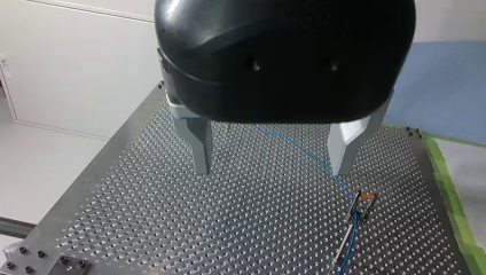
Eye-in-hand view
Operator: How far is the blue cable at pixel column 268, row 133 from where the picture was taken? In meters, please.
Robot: 0.95
